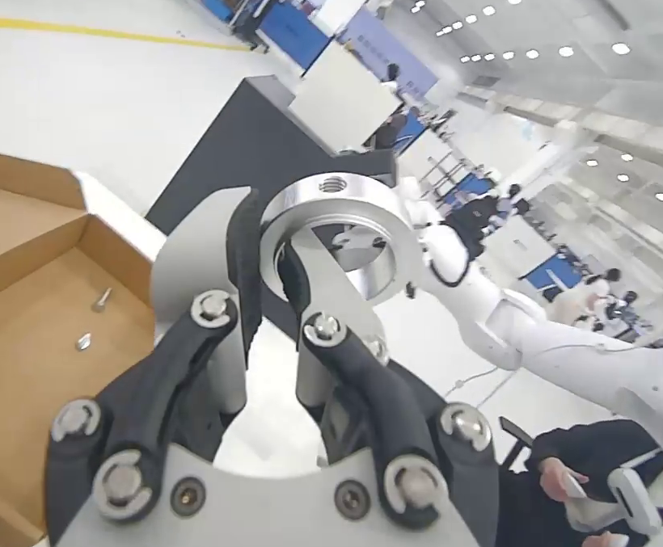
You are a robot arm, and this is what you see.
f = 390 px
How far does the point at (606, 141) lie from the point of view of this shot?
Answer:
~22.0 ft
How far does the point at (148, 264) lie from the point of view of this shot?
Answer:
~1.7 ft
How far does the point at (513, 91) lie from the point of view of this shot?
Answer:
~24.2 ft
